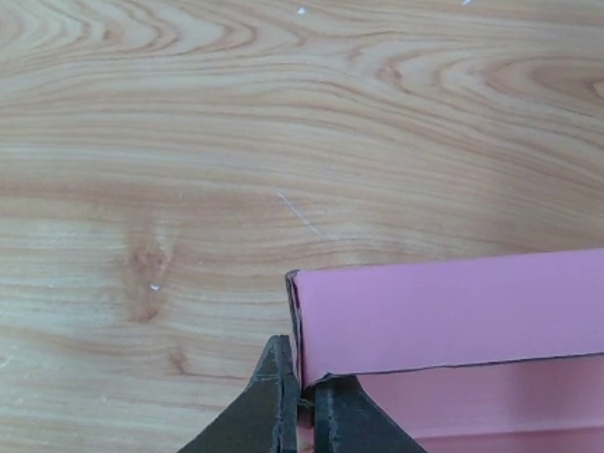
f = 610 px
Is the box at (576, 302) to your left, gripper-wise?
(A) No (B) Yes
A
